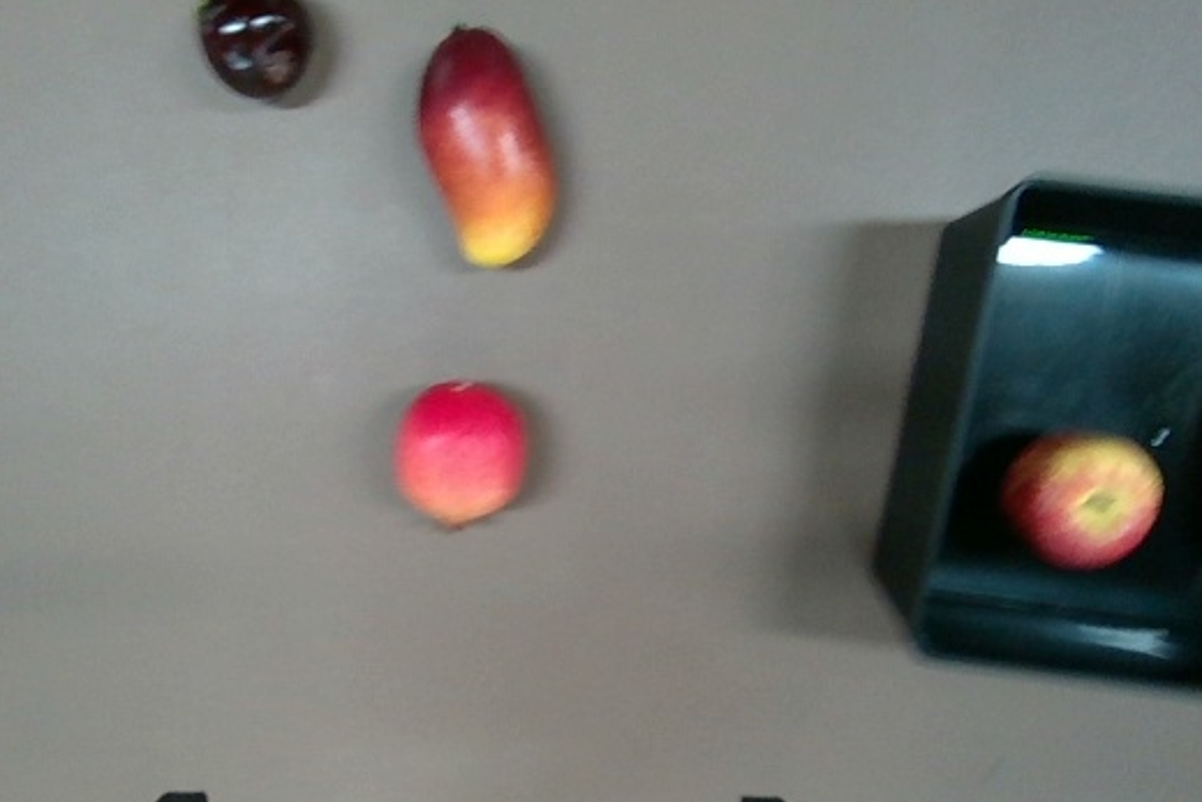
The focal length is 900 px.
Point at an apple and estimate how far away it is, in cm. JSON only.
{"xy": [1080, 493], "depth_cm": 47.6}
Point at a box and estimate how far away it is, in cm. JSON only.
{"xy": [1089, 308], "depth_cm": 51.6}
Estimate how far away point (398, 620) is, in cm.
58.8
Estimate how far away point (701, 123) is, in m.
0.51
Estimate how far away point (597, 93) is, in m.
0.51
